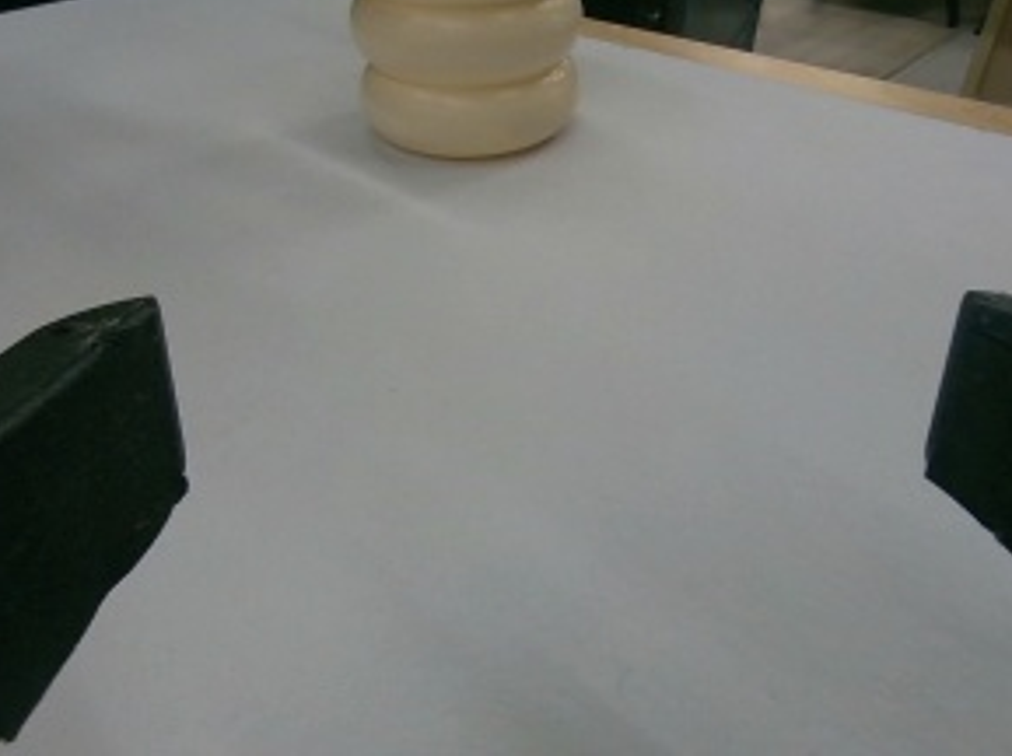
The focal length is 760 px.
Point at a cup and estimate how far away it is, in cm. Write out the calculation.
Pixel: (463, 33)
Edge pixels: (355, 36), (576, 36)
Size in pixels = 576 - 355 = 221 px
Physical size ≈ 9.4 cm
Depth = focal length · physical size / size in pixels = 760 · 9.4 / 221 = 32.3 cm
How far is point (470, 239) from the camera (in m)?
0.285
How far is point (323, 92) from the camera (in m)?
0.414
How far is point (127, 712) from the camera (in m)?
0.146
